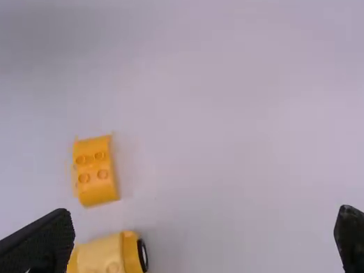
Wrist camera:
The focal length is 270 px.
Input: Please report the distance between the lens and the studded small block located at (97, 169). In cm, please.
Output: Seen from the camera, the studded small block located at (97, 169) lies at a depth of 24.0 cm.
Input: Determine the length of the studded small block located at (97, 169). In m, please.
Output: The object referred to as the studded small block located at (97, 169) is roughly 0.061 m long.
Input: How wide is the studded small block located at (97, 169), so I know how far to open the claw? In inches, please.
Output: A grasp on the studded small block located at (97, 169) requires a jaw opening of about 1.4 in.
